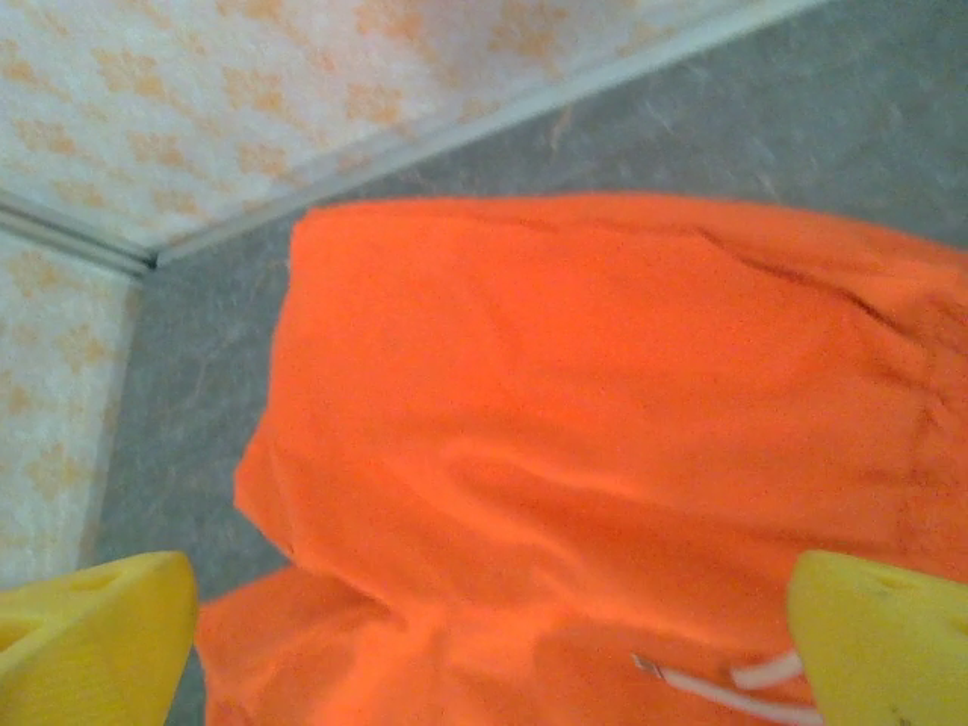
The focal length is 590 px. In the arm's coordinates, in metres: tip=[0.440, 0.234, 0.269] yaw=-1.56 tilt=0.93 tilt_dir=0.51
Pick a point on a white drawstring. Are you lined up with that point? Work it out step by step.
White drawstring: at (781, 669)
Going straight down, the gripper lands at: (757, 565)
Gap right in the image ≈ 0.006 m
Gap up in the image ≈ -0.043 m
Image right, in the arm's axes = (cos(yaw), sin(yaw)) = (cos(-1.56), sin(-1.56)) = (0.011, -1.000)
Image up, in the arm's axes = (-sin(yaw), cos(yaw)) = (1.000, 0.011)
Move = gap right * image right + gap up * image up = 0.006 * (0.011, -1.000) + (-0.043) * (1.000, 0.011) = (-0.043, -0.006) m
New position = tip + move = (0.440, 0.234) + (-0.043, -0.006) = (0.397, 0.228) m
Length of the move = sqrt((-0.043)^2 + (-0.006)^2) = 0.043 m
Lined up (within 0.02 m)? 0.043 >= 0.02, so no
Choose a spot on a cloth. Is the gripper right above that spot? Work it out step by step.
Cloth: at (560, 437)
Going straight down, the gripper lands at: (757, 565)
Gap right in the image ≈ -0.091 m
Gap up in the image ≈ 0.067 m
Image right, in the arm's axes = (cos(yaw), sin(yaw)) = (cos(-1.56), sin(-1.56)) = (0.011, -1.000)
Image up, in the arm's axes = (-sin(yaw), cos(yaw)) = (1.000, 0.011)
Move = gap right * image right + gap up * image up = -0.091 * (0.011, -1.000) + 0.067 * (1.000, 0.011) = (0.066, 0.092) m
New position = tip + move = (0.440, 0.234) + (0.066, 0.092) = (0.506, 0.326) m
Length of the move = sqrt(0.066^2 + 0.092^2) = 0.113 m
Lined up (within 0.02 m)? 0.113 >= 0.02, so no
